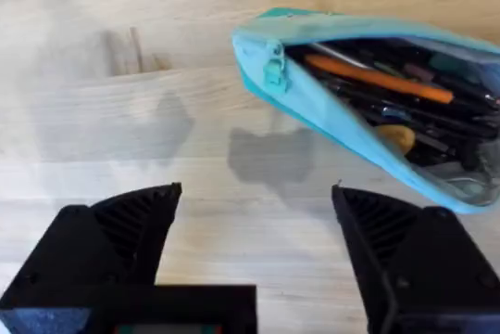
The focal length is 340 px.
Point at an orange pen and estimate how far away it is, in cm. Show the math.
Position in the image: (327, 64)
Opposite edges: (306, 58), (452, 99)
Size in pixels = √((452 - 306)² + (99 - 58)²) = 152 px
Real size ≈ 11.1 cm
Distance = focal length × real size / size in pixels = 340 × 11.1 / 152 = 24.8 cm
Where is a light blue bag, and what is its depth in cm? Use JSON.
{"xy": [463, 190], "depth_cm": 24.1}
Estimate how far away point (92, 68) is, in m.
0.368
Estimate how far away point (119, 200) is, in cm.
17.9
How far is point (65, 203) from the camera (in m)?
0.419
